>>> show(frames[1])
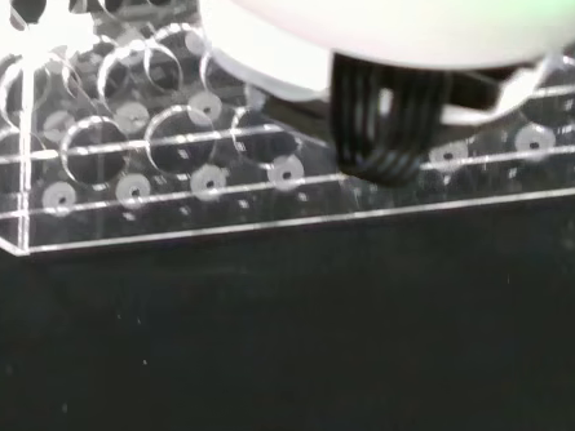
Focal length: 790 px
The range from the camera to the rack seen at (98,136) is 24.9 cm.
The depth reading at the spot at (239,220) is 23.8 cm.
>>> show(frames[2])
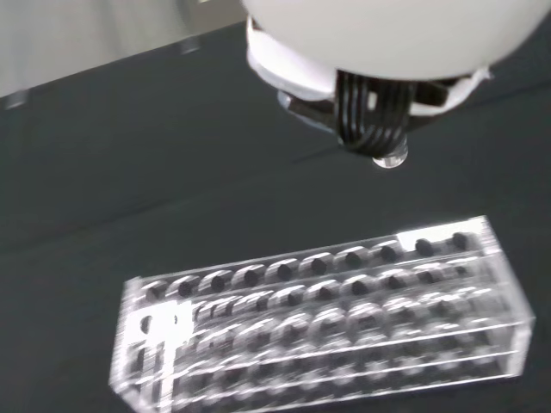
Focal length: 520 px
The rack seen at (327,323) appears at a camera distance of 39.8 cm.
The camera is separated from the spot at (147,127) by 63.0 cm.
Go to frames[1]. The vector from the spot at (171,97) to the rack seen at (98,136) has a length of 2.6 cm.
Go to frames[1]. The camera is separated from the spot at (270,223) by 23.7 cm.
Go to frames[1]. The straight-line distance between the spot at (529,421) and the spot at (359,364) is 4.7 cm.
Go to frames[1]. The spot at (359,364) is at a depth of 22.1 cm.
